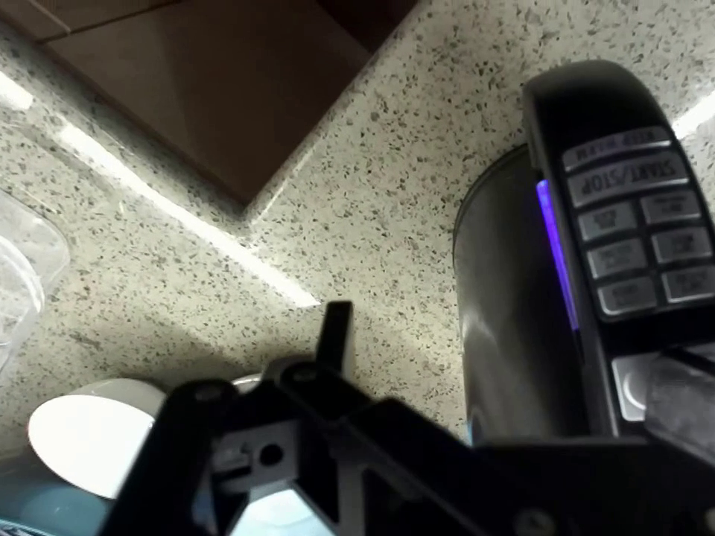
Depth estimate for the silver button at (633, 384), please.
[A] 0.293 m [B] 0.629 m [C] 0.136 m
[C] 0.136 m
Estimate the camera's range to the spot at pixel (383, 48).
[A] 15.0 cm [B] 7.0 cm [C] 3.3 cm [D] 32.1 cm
[D] 32.1 cm
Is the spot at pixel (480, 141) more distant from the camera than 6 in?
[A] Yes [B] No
[A] Yes
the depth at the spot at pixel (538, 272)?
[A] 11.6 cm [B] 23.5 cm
[B] 23.5 cm
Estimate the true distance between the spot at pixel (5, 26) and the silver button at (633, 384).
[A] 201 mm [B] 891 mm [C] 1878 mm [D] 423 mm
[D] 423 mm
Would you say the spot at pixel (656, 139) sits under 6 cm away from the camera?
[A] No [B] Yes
[A] No
